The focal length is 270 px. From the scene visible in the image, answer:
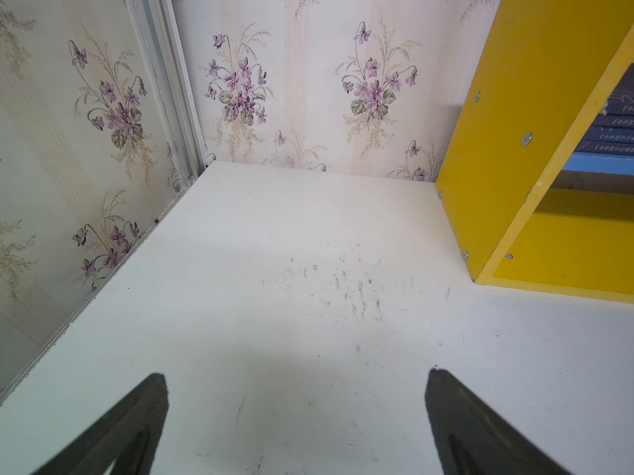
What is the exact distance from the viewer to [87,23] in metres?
0.290

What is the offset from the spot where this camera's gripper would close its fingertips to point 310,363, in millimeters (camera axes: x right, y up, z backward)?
(1, -54, -141)

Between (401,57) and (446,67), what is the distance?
6.8 cm

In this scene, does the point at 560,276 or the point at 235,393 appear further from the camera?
the point at 560,276

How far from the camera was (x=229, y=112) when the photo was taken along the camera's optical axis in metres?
0.476

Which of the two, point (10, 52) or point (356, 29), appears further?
point (356, 29)

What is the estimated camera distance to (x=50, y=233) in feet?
0.907

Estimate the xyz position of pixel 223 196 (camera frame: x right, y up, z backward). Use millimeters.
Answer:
(-150, 60, -411)

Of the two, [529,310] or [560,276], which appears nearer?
[529,310]

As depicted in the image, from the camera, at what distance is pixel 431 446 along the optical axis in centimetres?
19.8

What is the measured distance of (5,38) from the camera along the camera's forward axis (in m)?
0.221

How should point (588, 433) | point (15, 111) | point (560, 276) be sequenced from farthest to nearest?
point (560, 276)
point (15, 111)
point (588, 433)

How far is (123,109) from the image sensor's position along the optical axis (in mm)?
353

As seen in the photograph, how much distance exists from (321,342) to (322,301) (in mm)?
44

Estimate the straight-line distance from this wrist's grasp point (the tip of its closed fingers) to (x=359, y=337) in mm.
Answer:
171

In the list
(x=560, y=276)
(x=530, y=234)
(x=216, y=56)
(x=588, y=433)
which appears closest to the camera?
(x=588, y=433)

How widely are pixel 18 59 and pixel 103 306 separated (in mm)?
236

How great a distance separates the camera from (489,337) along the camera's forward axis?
26.3 centimetres

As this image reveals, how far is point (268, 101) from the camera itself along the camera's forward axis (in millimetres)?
461

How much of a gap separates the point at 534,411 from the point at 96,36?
57.0 cm

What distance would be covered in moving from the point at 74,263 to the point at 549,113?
502mm

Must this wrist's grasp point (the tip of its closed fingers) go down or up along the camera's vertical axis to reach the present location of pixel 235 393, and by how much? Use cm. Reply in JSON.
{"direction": "down", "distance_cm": 6.9}

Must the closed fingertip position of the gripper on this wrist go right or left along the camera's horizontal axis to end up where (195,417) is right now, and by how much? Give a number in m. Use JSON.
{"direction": "left", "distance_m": 0.087}

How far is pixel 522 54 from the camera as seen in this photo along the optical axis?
0.846 ft

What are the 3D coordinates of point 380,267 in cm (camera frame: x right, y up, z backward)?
(7.3, -3.3, -32.0)

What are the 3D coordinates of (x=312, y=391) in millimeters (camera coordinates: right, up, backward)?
(-5, -118, -219)

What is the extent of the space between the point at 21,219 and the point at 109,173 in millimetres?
116
